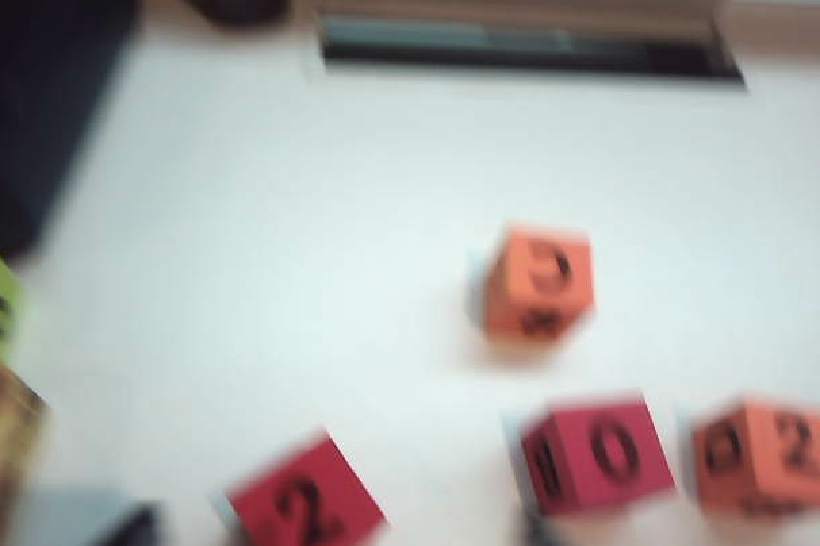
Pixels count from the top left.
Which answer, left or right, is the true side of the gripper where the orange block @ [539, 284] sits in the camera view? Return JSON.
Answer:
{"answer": "right"}
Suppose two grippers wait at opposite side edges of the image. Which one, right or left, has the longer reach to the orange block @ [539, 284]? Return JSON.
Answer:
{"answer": "left"}
